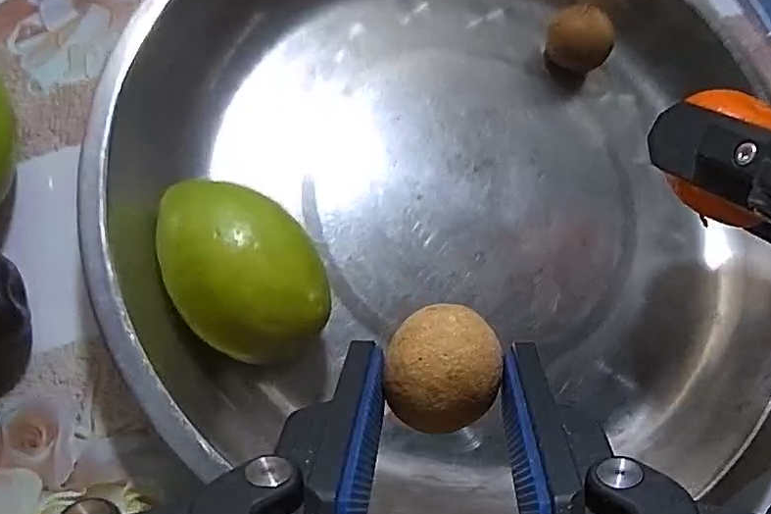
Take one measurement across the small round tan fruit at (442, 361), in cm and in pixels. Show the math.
True size ≈ 2.7 cm
Edge pixels: (442, 304), (442, 433)
Size in pixels = 433 - 304 = 129 px
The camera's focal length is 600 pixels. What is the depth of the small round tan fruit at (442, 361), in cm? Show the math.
Depth = focal length * true size / size in pixels = 600 * 2.7 / 129 = 12.6 cm
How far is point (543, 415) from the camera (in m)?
0.09
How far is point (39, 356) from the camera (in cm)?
14.2
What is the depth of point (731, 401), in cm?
16.6
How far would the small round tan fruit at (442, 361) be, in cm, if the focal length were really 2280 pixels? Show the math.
Depth = focal length * true size / size in pixels = 2280 * 2.7 / 129 = 47.7 cm
